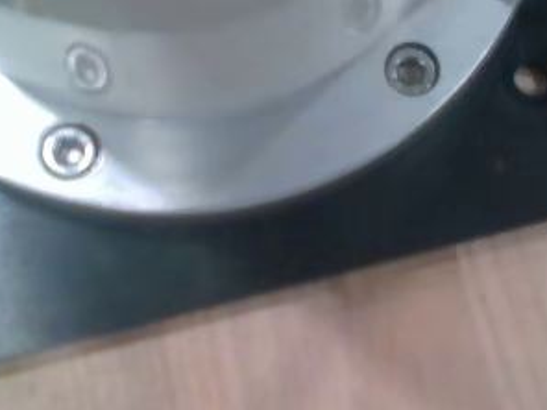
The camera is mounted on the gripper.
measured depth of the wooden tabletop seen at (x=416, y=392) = 7.2 inches
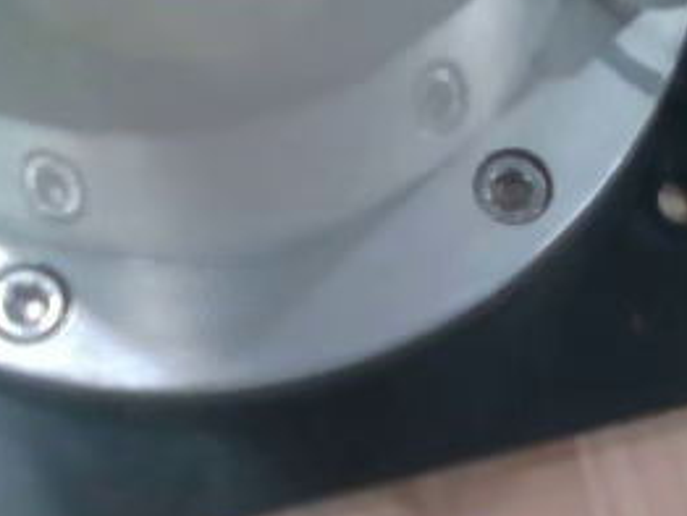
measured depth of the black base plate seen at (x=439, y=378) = 6.6 inches
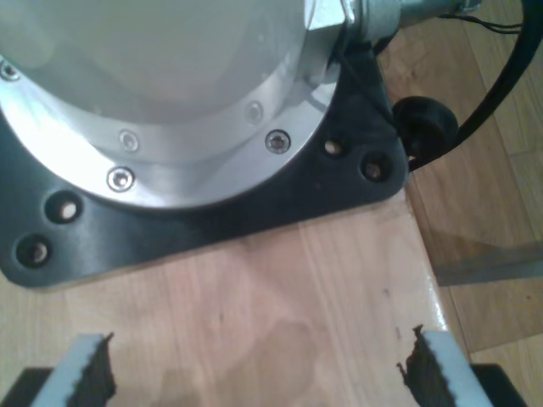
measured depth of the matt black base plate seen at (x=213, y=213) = 6.6 inches
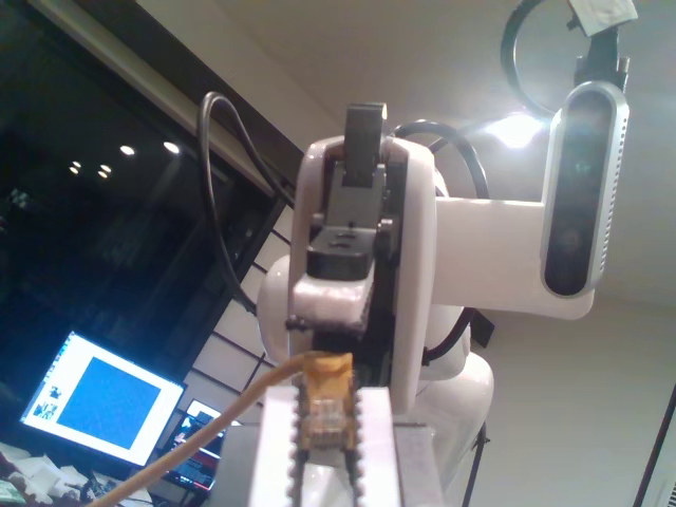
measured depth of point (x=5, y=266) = 105.5 inches
